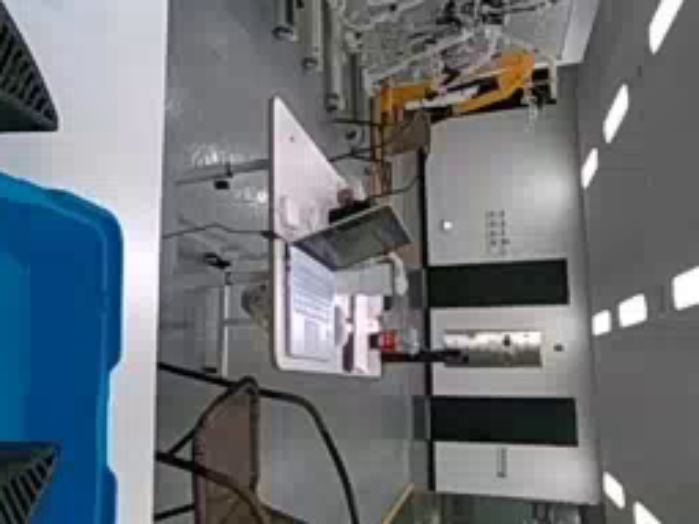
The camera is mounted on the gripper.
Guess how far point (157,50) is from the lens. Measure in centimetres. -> 68.5 centimetres.
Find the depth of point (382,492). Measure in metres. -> 6.416 metres.
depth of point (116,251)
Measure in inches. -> 17.9 inches.
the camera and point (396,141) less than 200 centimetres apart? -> No.
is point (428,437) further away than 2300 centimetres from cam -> No.
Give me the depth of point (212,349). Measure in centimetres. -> 247.4 centimetres.
